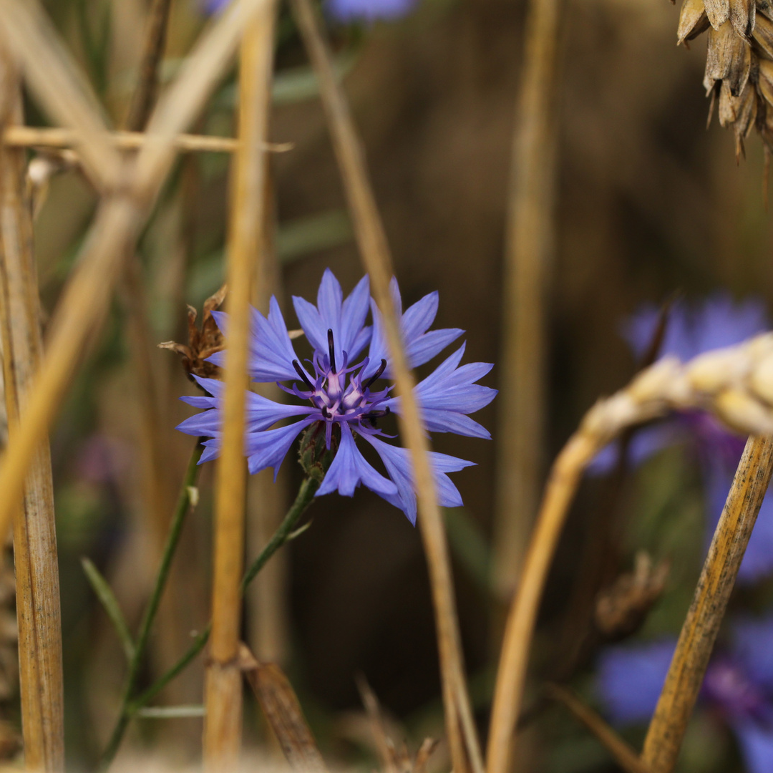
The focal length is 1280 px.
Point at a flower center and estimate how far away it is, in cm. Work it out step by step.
Pixel: (341, 386)
Opposite edges: (293, 366), (386, 411)
Size in the image = sqrt((386 - 293)**2 + (411 - 366)**2) = 103 px
Actual size ~ 1.4 cm
Depth = focal length * actual size / size in the image = 1280 * 1.4 / 103 = 17.4 cm
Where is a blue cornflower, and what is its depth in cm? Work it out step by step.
Pixel: (348, 392)
Opposite edges: (195, 378), (488, 404)
Size in the image = sqrt((488 - 195)**2 + (404 - 378)**2) = 294 px
Actual size ~ 3.8 cm
Depth = focal length * actual size / size in the image = 1280 * 3.8 / 294 = 16.5 cm
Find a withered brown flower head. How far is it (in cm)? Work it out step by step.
Pixel: (201, 340)
Opposite edges: (190, 380), (221, 286)
Size in the image = sqrt((221 - 190)**2 + (380 - 286)**2) = 99 px
Actual size ~ 1.2 cm
Depth = focal length * actual size / size in the image = 1280 * 1.2 / 99 = 15.5 cm
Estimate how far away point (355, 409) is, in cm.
17.0
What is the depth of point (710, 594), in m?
0.160
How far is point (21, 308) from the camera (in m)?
0.156
